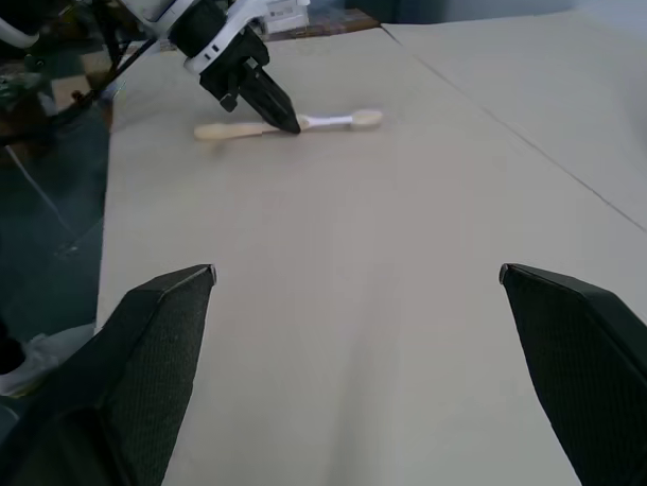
How far away from the viewer does pixel column 312, row 387 sit (inches)? Digits only.
9.0

How far into the scene is pixel column 374, row 457, counting from the camera (inches)? Digits only.
8.0

Pixel column 374, row 457 from pixel column 312, row 387, distance (inches)? Digits only.
1.9

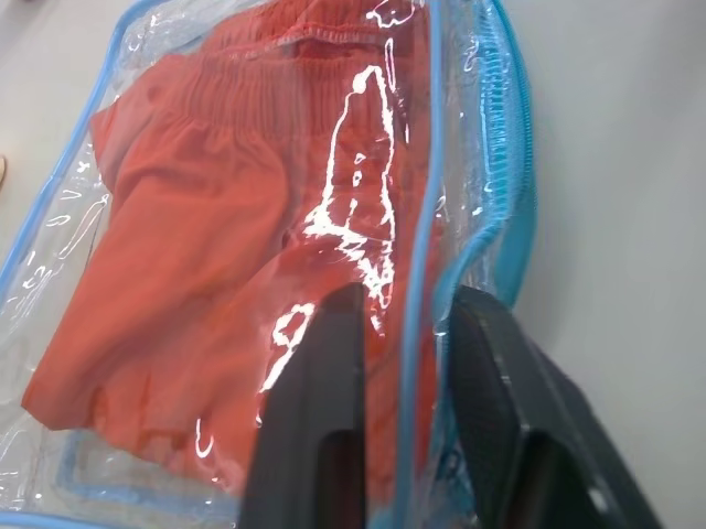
How far away from the viewer does pixel column 516, row 333 sit (inches)? Digits only.
2.9

How far into the scene is pixel column 268, row 117, counting from the camera (inches)? Digits only.
5.9

Pixel column 483, row 56 from pixel column 268, row 117, distance (inches)? Digits only.
2.9

